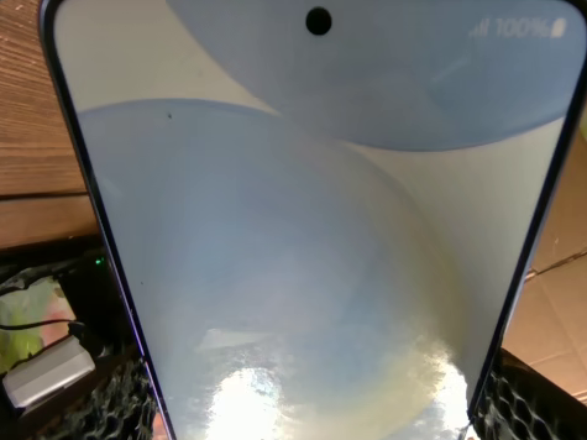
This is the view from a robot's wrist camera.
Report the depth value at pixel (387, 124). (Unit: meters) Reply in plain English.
The distance between the lens and pixel (387, 124) is 0.056 meters.

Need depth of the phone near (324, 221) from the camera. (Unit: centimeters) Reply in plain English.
Measured from the camera, the phone near (324, 221) is 6.5 centimeters away.

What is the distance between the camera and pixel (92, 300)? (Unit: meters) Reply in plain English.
Pixel (92, 300) lies at roughly 0.499 meters from the camera.

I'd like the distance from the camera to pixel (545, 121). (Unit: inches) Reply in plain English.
Looking through the camera, pixel (545, 121) is about 2.1 inches away.

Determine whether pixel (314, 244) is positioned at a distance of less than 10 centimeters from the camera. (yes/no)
Yes

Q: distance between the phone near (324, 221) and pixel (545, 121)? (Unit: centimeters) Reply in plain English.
The phone near (324, 221) and pixel (545, 121) are 3.5 centimeters apart.

